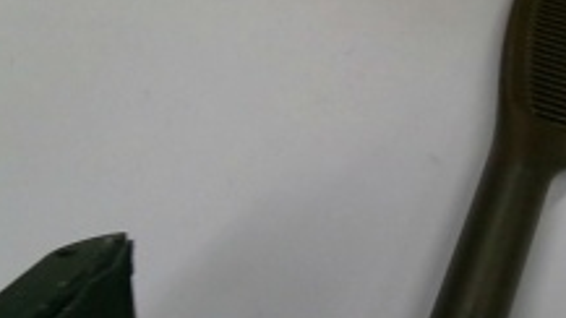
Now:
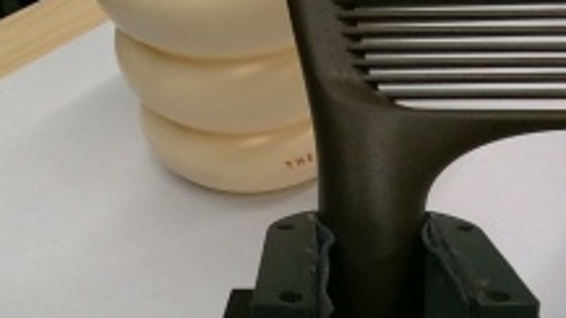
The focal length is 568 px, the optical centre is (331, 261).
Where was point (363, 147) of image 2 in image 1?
moved
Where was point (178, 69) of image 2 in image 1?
out of view
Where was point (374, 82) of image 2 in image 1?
moved
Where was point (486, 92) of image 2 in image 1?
moved
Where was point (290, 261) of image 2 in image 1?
on the gripper
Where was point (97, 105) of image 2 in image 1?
out of view
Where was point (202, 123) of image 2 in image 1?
out of view
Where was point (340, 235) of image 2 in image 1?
on the gripper
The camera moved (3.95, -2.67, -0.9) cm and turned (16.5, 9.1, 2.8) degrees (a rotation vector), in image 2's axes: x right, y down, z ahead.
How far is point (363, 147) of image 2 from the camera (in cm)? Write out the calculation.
Match in image 1: it moved, so can't triangulate
Estimated depth ≈ 9.3 cm
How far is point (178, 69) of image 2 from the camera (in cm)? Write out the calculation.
Match in image 1: out of view, so can't triangulate
Estimated depth ≈ 19.4 cm
